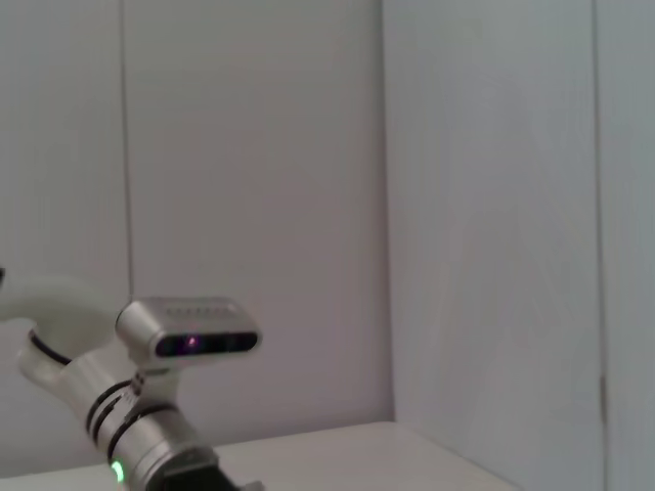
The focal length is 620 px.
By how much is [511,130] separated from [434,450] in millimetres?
418

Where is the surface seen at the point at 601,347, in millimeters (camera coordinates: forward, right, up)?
(570, 243, -91)

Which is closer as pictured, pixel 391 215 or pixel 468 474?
pixel 468 474

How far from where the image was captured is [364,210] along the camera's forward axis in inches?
36.19

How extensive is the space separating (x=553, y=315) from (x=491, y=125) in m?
0.23

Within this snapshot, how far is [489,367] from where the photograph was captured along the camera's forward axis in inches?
28.34

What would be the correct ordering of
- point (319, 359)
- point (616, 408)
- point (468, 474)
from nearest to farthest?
point (616, 408) → point (468, 474) → point (319, 359)

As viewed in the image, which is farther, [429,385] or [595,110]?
[429,385]

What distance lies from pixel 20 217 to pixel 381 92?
0.52 meters

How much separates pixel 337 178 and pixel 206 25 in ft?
0.89

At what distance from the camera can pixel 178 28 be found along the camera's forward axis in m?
0.81

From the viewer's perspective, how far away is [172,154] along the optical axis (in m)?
0.81

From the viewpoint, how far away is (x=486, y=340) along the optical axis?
724 mm

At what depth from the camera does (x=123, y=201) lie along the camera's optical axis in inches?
31.18

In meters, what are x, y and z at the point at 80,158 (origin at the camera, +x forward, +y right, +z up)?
(0.772, -0.314, 0.111)

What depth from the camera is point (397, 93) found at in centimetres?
88.9

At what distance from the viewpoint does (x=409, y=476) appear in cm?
73.6

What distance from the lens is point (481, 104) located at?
2.361 feet

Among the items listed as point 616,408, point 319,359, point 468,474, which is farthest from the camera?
point 319,359

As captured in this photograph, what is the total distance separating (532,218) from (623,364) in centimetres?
17.2

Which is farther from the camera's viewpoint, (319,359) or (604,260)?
(319,359)

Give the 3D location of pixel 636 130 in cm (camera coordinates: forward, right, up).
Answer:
(53.0, 25.6, 9.9)

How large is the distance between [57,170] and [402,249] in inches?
18.25
